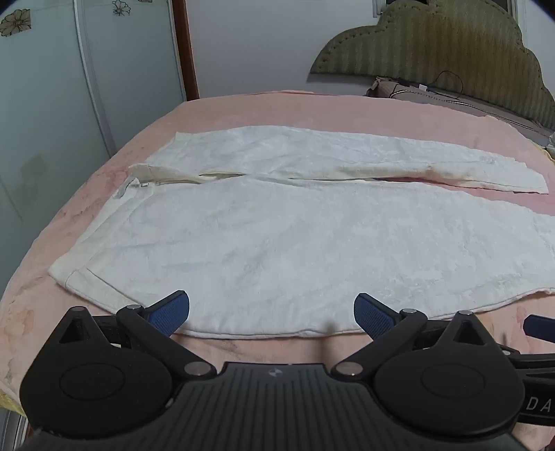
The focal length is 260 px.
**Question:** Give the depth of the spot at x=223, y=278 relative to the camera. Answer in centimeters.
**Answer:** 22.0

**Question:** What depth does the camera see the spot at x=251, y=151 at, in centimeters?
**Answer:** 38.7

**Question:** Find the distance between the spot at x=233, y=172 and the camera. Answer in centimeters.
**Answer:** 32.9

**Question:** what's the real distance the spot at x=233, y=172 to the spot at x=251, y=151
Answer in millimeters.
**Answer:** 78

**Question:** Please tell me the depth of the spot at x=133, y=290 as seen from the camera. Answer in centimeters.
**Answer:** 20.7

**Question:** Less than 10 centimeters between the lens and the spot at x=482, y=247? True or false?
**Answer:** false

